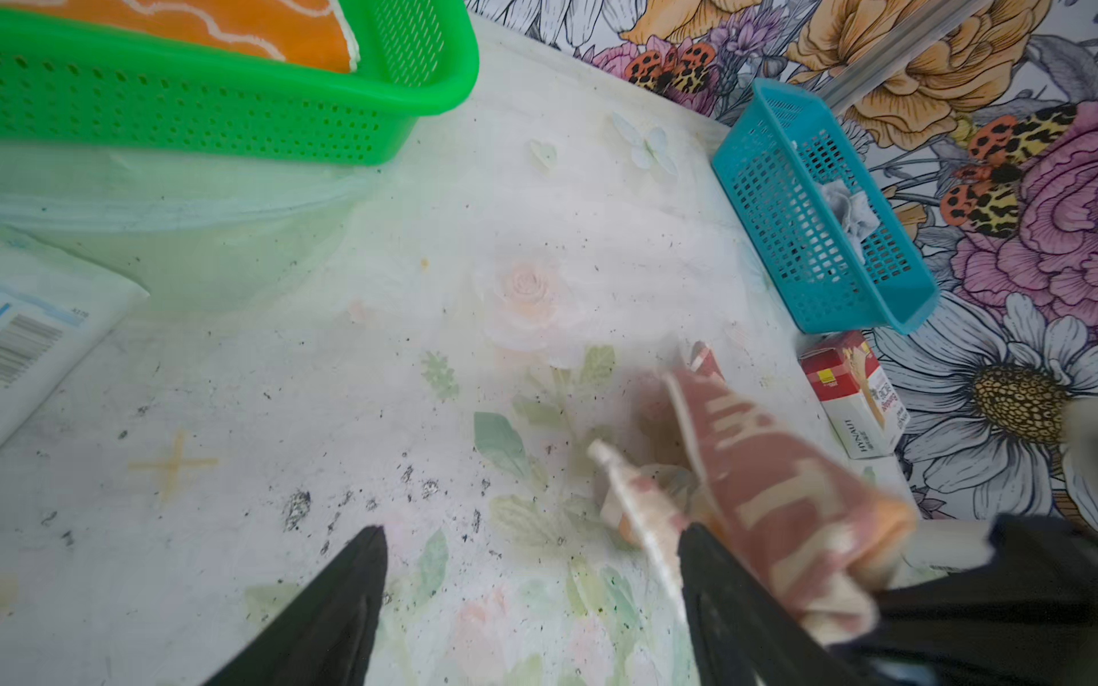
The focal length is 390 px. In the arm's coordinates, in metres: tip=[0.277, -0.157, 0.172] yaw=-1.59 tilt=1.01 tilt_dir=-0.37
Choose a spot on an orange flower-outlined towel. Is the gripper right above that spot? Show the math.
Orange flower-outlined towel: pixel (299, 32)
Going straight down, the gripper lands at: (399, 542)
Gap right in the image ≈ -0.120 m
Gap up in the image ≈ 0.312 m
Image right, in the arm's axes = (cos(yaw), sin(yaw)) = (cos(-1.59), sin(-1.59)) = (-0.019, -1.000)
Image up, in the arm's axes = (-sin(yaw), cos(yaw)) = (1.000, -0.019)
Move = gap right × image right + gap up × image up = -0.120 × (-0.019, -1.000) + 0.312 × (1.000, -0.019) = (0.314, 0.114) m
Target = tip + move = (0.277, -0.157) + (0.314, 0.114) = (0.591, -0.043) m
Distance to move = √(0.314² + 0.114²) = 0.334 m
Lined up (within 0.02 m)? 0.334 ≥ 0.02, so no
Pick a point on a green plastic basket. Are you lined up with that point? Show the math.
Green plastic basket: pixel (93, 84)
Going straight down, the gripper lands at: (399, 542)
Gap right in the image ≈ -0.171 m
Gap up in the image ≈ 0.177 m
Image right, in the arm's axes = (cos(yaw), sin(yaw)) = (cos(-1.59), sin(-1.59)) = (-0.019, -1.000)
Image up, in the arm's axes = (-sin(yaw), cos(yaw)) = (1.000, -0.019)
Move = gap right × image right + gap up × image up = -0.171 × (-0.019, -1.000) + 0.177 × (1.000, -0.019) = (0.180, 0.168) m
Target = tip + move = (0.277, -0.157) + (0.180, 0.168) = (0.457, 0.011) m
Distance to move = √(0.180² + 0.168²) = 0.246 m
Lined up (within 0.02 m)? 0.246 ≥ 0.02, so no
